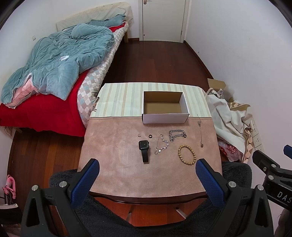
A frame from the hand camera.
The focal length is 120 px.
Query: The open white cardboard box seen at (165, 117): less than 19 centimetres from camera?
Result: No.
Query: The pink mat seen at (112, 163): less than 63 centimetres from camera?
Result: Yes.
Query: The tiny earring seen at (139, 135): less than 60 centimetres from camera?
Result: Yes.
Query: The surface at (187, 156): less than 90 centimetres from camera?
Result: Yes.
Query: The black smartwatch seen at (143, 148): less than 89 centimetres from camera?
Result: Yes.
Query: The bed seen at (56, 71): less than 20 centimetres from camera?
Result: No.
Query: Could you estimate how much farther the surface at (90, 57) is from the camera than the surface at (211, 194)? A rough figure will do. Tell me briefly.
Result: Around 55 centimetres, I think.
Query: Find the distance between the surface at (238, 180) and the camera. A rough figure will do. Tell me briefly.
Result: 27 centimetres.
